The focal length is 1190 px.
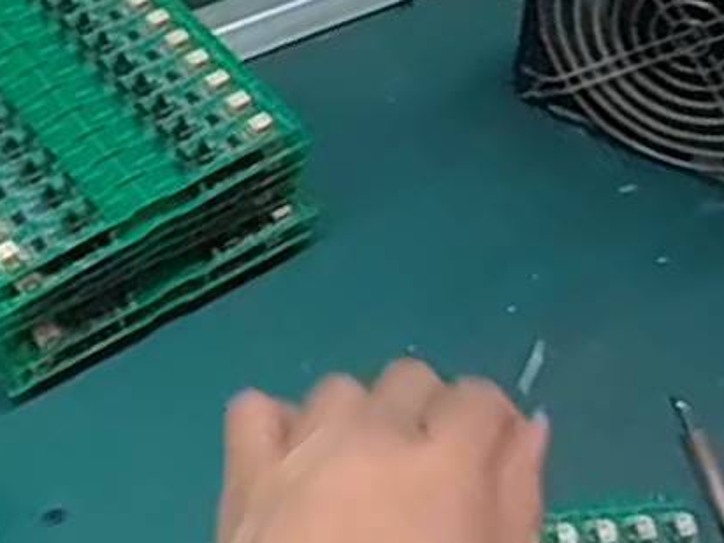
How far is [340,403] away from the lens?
33.9 cm

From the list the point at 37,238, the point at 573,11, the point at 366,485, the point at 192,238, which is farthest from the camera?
the point at 573,11

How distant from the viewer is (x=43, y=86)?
1.491 feet

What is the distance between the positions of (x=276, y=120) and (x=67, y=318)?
4.21 inches

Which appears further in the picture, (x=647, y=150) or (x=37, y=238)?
(x=647, y=150)

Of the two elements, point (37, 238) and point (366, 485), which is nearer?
point (366, 485)

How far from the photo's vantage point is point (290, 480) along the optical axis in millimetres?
315

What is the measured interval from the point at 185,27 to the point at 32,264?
123 millimetres

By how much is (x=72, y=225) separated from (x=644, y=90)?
25.4cm

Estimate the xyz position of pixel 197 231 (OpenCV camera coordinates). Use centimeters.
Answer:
(-6.3, -1.6, 45.9)

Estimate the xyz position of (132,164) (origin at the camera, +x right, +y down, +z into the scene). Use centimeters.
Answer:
(-8.3, -3.9, 43.2)

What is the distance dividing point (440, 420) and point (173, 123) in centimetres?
17.3

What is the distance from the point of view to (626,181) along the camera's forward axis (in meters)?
0.548

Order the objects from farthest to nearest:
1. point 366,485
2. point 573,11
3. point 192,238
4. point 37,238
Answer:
point 573,11 > point 192,238 > point 37,238 > point 366,485

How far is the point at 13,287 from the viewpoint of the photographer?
0.413 metres

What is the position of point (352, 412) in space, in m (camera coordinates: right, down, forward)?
(-0.003, 0.039, 0.332)

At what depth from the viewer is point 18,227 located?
1.359ft

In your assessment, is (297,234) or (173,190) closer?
(173,190)

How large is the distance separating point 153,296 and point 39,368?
0.165 ft

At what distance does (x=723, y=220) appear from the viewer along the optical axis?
53.0 cm

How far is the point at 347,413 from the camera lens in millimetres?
333

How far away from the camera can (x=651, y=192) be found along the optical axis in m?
0.544

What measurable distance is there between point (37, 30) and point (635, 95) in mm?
254
